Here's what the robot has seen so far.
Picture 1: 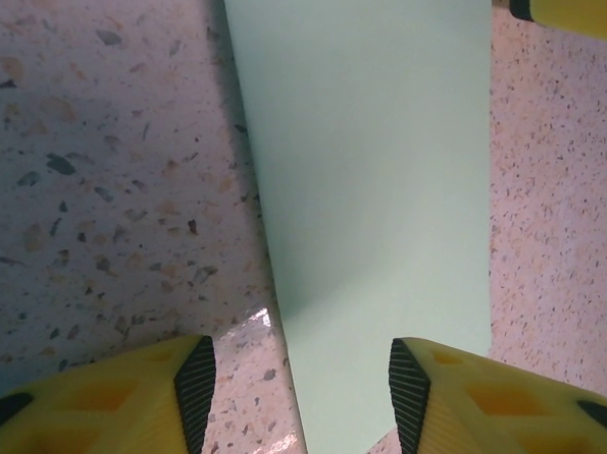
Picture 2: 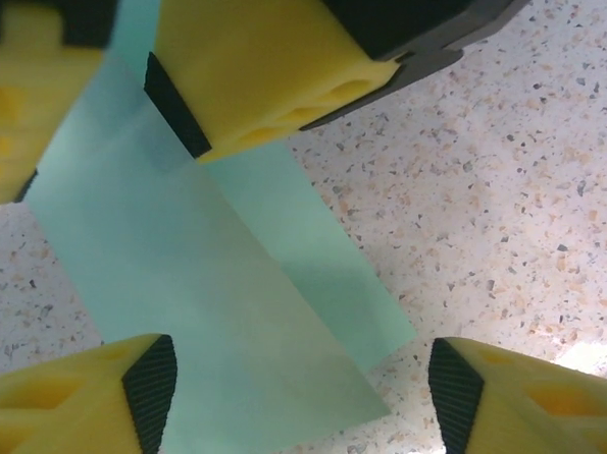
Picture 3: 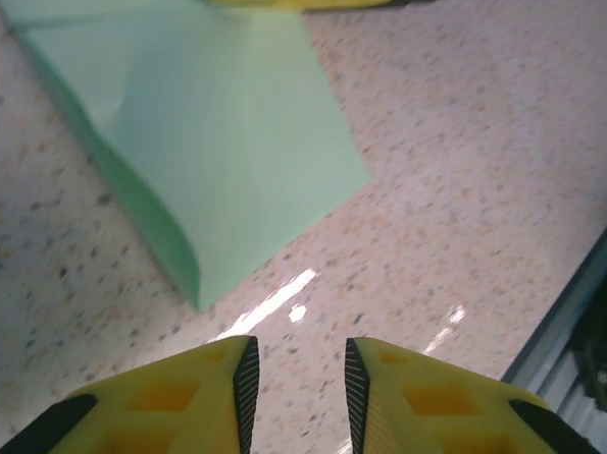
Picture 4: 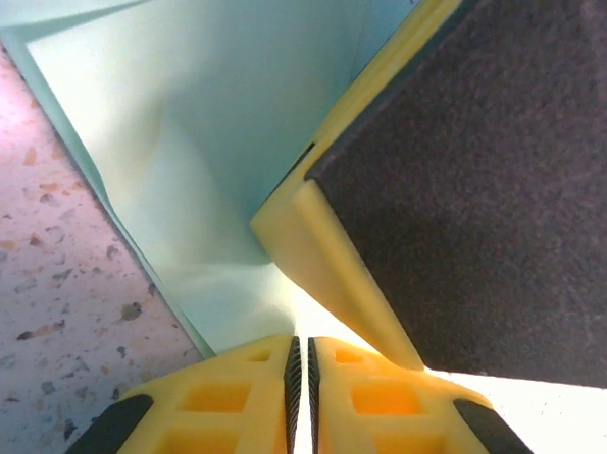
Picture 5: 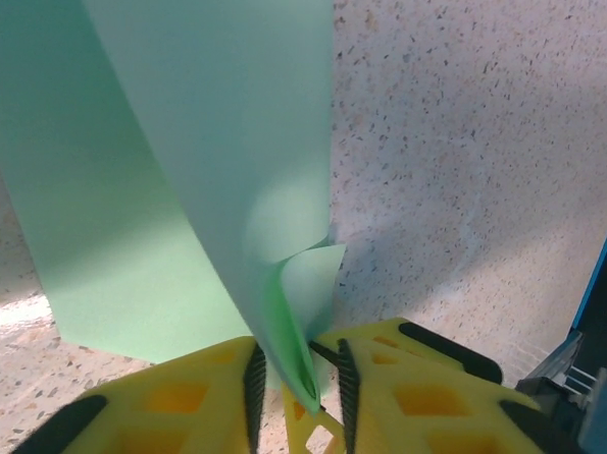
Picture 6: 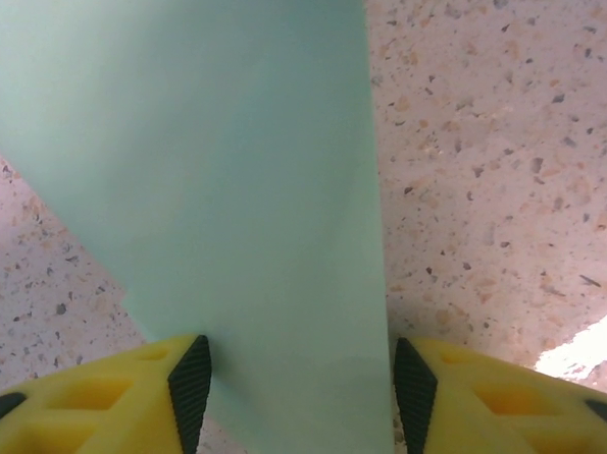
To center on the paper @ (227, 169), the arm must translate left.
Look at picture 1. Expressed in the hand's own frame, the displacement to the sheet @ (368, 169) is 0.019 m right, 0.030 m up and 0.043 m forward.
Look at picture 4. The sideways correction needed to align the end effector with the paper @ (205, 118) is 0.020 m left.
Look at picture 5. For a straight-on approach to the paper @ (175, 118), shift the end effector 0.035 m left and 0.046 m up.
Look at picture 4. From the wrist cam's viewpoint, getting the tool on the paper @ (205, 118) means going up.
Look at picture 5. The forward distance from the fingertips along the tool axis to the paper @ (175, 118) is 0.039 m.
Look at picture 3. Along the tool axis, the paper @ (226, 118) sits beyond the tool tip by 0.071 m.
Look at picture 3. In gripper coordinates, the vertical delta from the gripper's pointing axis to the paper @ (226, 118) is 0.038 m up.
